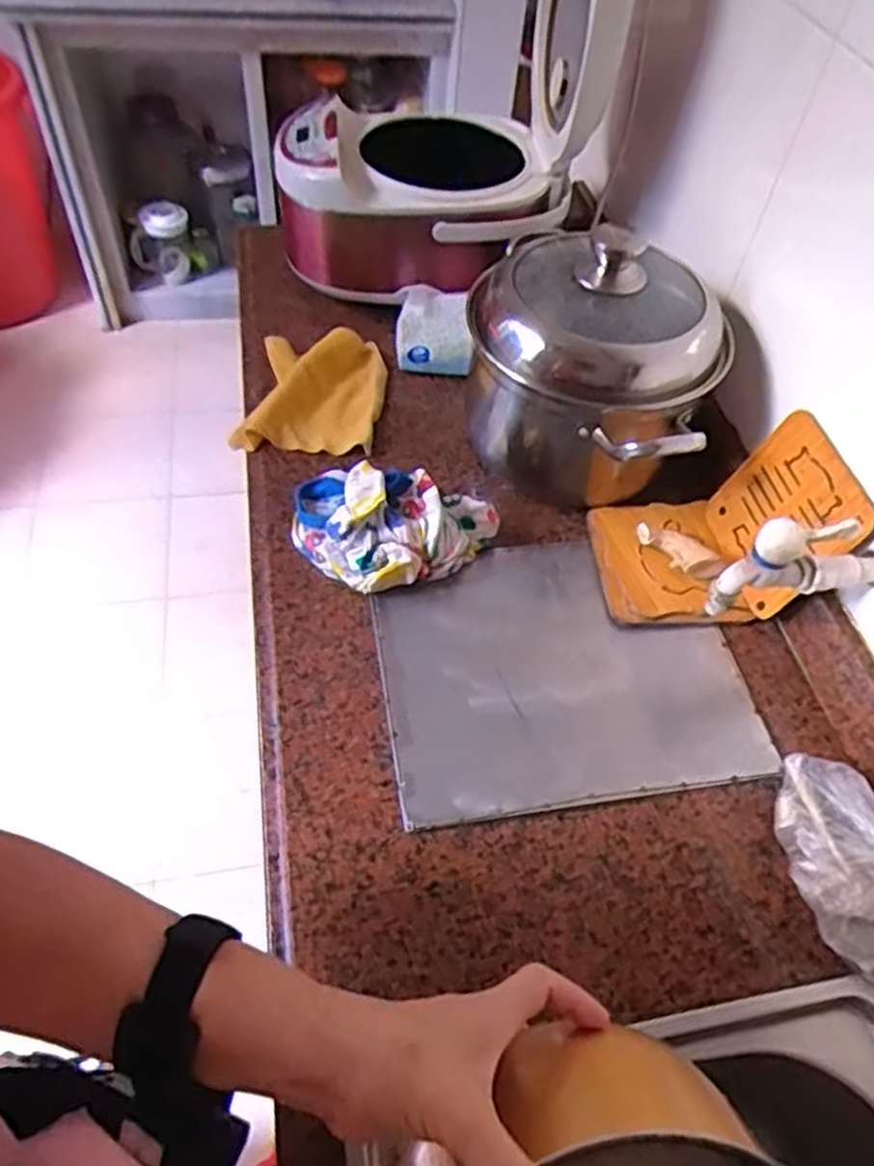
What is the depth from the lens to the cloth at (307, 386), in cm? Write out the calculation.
Edge pixels: (231, 435), (373, 435)
True span across the view: about 15.6 cm
Span in the image = 373 - 231 = 142 px
Focal length: about 770 px
Distance = focal length * true span / span in the image = 770 * 15.6 / 142 = 84.6 cm
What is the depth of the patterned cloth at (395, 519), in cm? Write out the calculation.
Edge pixels: (294, 547), (491, 505)
True span across the view: about 18.2 cm
Span in the image = sqrt((491 - 294)^2 + (547 - 505)^2) = 201 px
Distance = focal length * true span / span in the image = 770 * 18.2 / 201 = 69.7 cm
